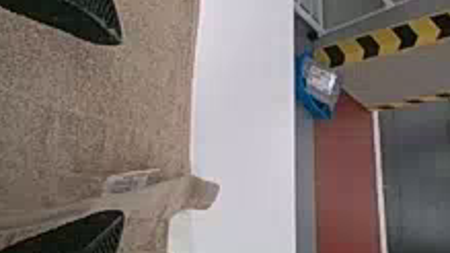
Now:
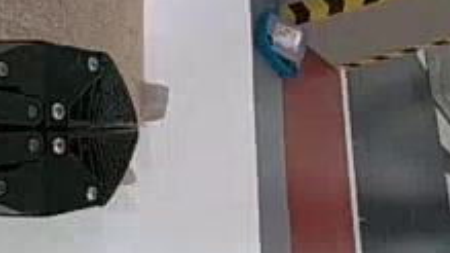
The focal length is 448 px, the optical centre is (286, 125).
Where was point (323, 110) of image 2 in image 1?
[355, 152]
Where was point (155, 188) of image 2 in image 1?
out of view
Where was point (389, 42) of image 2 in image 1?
[424, 87]
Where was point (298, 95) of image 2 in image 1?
[330, 137]
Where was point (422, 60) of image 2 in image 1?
out of view
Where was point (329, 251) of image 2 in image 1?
out of view
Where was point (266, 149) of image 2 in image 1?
[296, 191]
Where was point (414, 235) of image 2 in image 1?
out of view
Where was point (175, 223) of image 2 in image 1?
out of view
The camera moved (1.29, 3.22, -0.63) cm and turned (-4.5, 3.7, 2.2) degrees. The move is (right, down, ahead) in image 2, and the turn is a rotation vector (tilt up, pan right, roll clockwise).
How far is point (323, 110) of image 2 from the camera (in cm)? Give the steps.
Match in image 1: (355, 152)
Lens distortion: small
With the camera's turn undone = (355, 152) rotated by (4.5, -3.7, -2.2) degrees = (326, 115)
Disparity in y = 115 − 110 = 5 px, too small to triangulate
Depth by eye ≈ 275.6 cm
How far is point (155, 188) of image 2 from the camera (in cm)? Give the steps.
Match in image 1: out of view, so can't triangulate
Depth by eye ≈ 30.1 cm
